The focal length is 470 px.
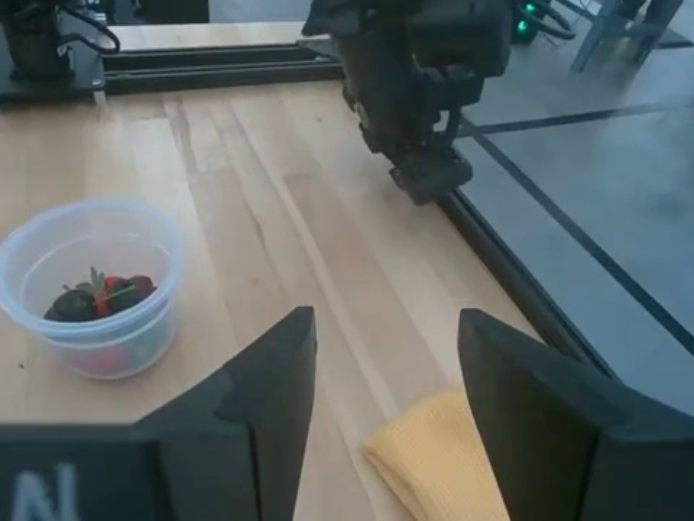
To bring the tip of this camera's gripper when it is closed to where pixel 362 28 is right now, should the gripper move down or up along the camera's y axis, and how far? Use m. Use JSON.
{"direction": "up", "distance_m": 0.194}

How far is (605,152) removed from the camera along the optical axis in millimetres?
2445

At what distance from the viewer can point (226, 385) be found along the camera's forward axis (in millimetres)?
65

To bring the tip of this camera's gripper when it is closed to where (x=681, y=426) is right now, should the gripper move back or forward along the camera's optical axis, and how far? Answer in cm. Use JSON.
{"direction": "back", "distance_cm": 5.2}

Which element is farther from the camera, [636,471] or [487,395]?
[487,395]

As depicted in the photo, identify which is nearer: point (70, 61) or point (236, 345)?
point (236, 345)

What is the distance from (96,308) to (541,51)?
3.612 meters

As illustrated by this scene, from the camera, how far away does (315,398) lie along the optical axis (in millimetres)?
333

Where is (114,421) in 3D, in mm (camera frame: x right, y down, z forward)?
(-151, 105, 298)

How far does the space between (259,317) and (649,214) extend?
2.292 metres

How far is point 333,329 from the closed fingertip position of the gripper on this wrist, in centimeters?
27.0

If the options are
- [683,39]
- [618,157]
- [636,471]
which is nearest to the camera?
[636,471]

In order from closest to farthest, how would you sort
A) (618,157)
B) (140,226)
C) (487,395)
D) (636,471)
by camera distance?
1. (636,471)
2. (487,395)
3. (140,226)
4. (618,157)

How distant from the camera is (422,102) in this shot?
16.22 inches

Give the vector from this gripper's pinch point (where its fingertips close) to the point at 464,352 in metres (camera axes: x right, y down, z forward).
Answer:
(0.017, 0.001, -0.009)

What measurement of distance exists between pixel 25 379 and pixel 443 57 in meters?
0.372

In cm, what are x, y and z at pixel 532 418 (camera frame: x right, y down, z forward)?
(2.9, 2.5, 7.3)

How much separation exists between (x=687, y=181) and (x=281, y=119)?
8.438 ft

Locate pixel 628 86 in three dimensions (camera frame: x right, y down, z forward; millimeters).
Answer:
(1849, -1146, 3060)

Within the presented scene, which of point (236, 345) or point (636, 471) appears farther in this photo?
point (236, 345)

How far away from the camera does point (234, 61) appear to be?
0.626 m

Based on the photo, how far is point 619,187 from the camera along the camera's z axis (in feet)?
7.332

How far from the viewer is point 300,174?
1.650 feet

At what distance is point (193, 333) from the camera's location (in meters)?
0.352

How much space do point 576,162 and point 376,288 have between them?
227.2 centimetres

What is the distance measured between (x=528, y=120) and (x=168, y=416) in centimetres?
279.2

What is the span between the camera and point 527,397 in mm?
74
